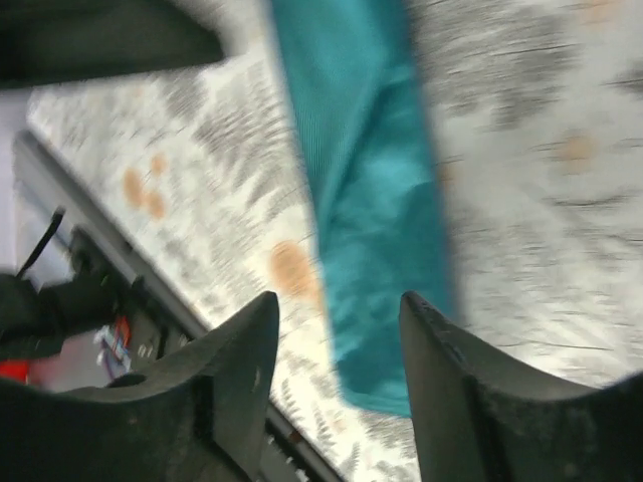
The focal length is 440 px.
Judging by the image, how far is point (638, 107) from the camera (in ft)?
0.54

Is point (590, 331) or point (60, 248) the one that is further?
point (60, 248)

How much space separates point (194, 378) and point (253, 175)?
25.1cm

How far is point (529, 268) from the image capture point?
0.661 feet

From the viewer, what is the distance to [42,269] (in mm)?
646

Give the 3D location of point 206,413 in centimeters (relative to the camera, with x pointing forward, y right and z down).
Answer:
(6.8, -1.8, 2.7)

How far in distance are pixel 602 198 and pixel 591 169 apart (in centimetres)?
1.3

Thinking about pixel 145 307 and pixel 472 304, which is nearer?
pixel 472 304

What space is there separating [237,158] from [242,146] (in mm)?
11

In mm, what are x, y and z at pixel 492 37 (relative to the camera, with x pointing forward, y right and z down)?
(193, 78, -92)

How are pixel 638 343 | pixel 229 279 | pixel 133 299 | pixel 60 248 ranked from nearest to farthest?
pixel 638 343 → pixel 229 279 → pixel 133 299 → pixel 60 248

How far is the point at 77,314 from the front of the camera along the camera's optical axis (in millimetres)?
447

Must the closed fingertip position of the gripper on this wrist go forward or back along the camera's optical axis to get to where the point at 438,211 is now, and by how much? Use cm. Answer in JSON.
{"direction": "forward", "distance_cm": 7.2}

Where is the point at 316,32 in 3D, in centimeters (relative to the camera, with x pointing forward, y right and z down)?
(23.8, -0.2, -11.4)

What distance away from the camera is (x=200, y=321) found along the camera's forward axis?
0.41 m

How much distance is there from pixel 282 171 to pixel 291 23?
0.09m

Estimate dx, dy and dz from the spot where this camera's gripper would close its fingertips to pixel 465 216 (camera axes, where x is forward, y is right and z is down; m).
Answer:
(0.069, 0.067, -0.032)

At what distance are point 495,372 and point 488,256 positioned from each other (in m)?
0.15

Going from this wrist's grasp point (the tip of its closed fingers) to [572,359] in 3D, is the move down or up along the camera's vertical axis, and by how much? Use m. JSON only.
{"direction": "down", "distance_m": 0.036}

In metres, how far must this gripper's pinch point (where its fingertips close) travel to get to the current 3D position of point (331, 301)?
0.12

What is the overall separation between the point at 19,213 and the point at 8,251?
3.78 inches

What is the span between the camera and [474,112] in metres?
0.20

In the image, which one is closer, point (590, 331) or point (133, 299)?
point (590, 331)

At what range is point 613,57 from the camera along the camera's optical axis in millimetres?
166

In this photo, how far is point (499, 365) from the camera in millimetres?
81

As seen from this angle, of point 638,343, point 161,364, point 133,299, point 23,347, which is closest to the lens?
point 161,364

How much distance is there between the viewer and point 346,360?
26.5 cm
